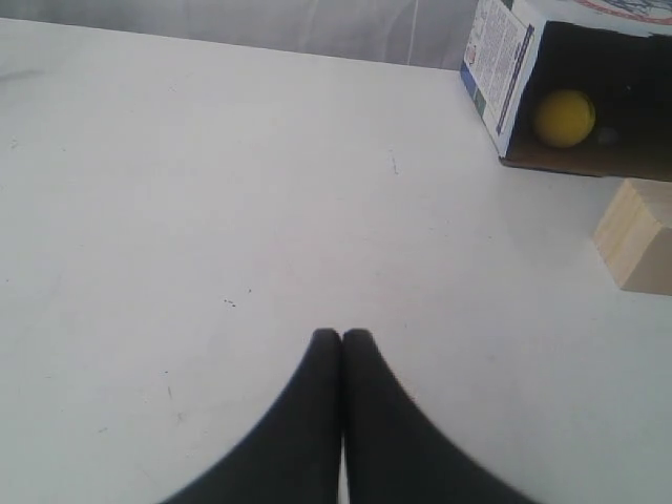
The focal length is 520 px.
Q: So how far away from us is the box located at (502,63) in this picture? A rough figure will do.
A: 0.50 m.
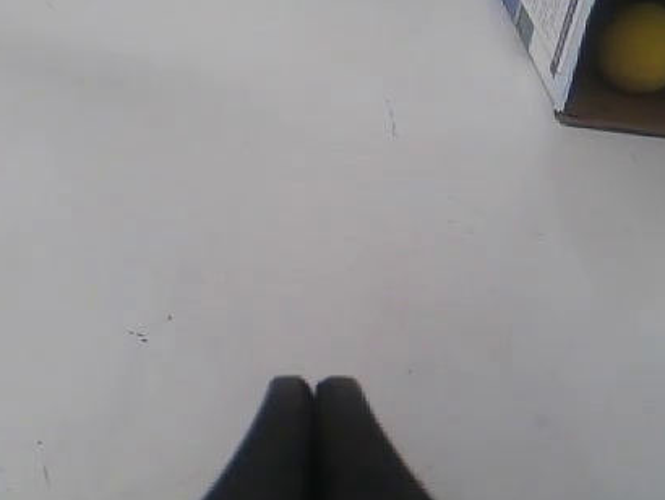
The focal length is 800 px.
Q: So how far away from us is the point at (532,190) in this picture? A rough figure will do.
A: 0.44 m.
